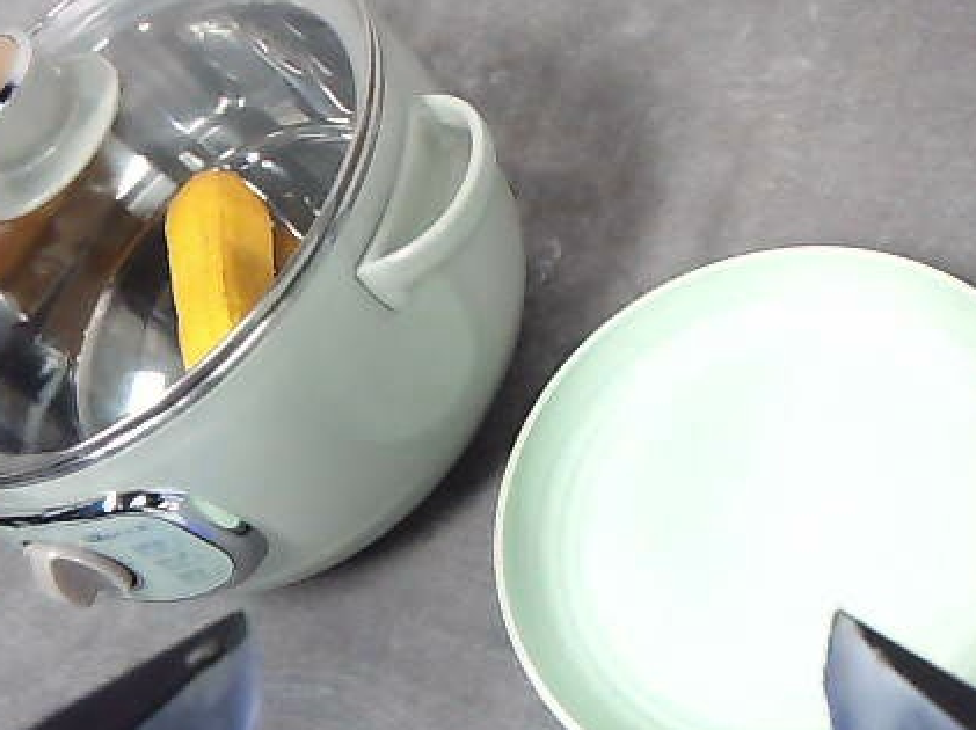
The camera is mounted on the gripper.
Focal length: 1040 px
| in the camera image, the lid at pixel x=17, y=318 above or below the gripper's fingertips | above |
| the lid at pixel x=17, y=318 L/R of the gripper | left |
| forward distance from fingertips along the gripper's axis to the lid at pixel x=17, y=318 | 0.312 meters |
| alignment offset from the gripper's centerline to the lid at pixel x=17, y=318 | left: 0.218 meters and down: 0.040 meters |
